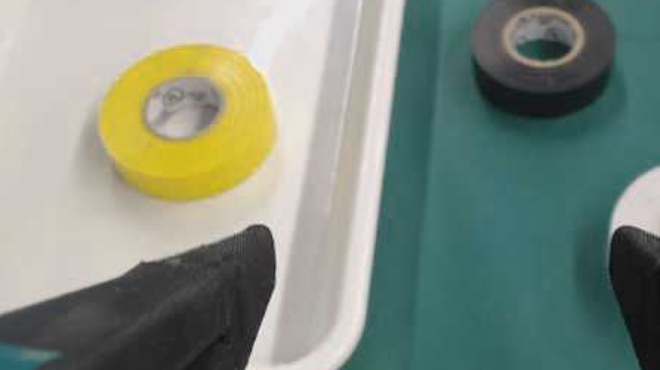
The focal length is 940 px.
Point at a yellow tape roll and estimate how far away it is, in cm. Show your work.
Location: (185, 122)
Endpoints: (106, 150), (268, 96)
Apparent size = sqrt((268 - 106)^2 + (150 - 96)^2) = 171 px
Real size ≈ 7.3 cm
Distance = focal length * real size / apparent size = 940 * 7.3 / 171 = 40.1 cm
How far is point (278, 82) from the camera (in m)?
0.450
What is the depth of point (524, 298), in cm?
38.3
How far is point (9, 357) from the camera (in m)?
0.097
